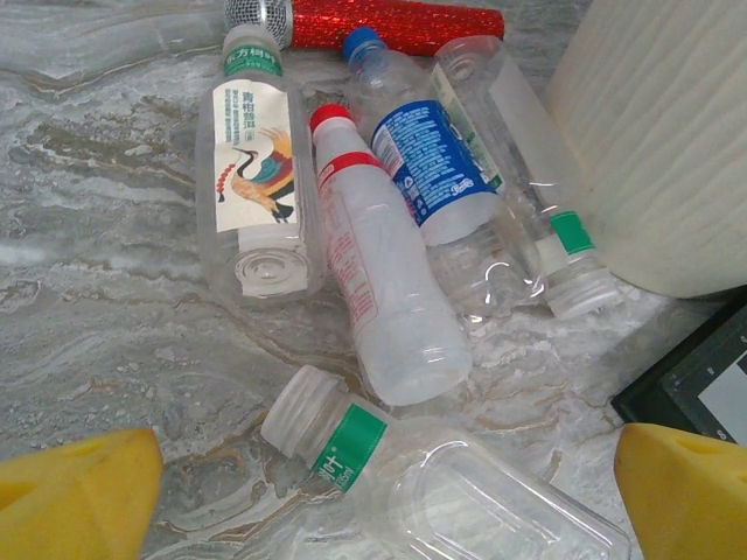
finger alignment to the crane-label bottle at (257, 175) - 0.06 metres left and 0.02 metres up
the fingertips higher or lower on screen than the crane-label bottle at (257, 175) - lower
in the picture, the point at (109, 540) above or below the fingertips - below
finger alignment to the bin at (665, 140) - 0.15 metres right and 0.03 metres up
